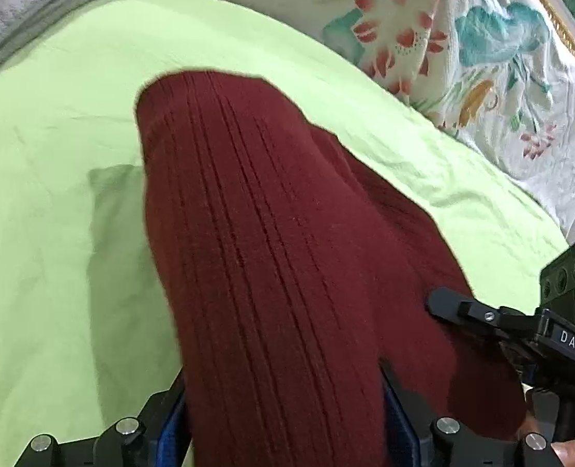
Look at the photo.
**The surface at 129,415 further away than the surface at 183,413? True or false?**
True

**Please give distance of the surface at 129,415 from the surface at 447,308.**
0.184 m

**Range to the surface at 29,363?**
0.101 m

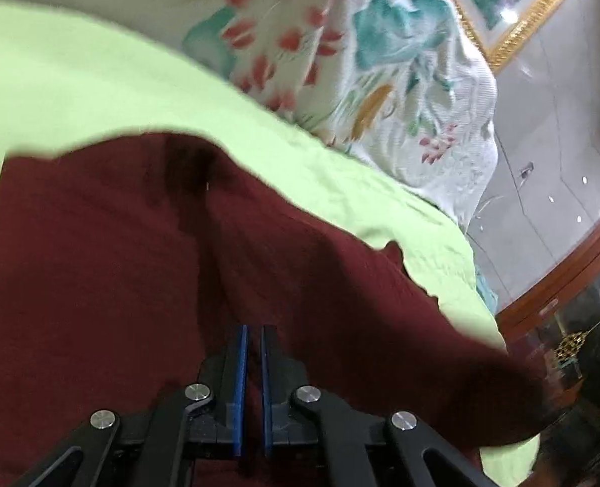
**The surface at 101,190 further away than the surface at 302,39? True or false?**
False

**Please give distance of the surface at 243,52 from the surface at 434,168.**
0.521 m

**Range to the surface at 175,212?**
0.180 m

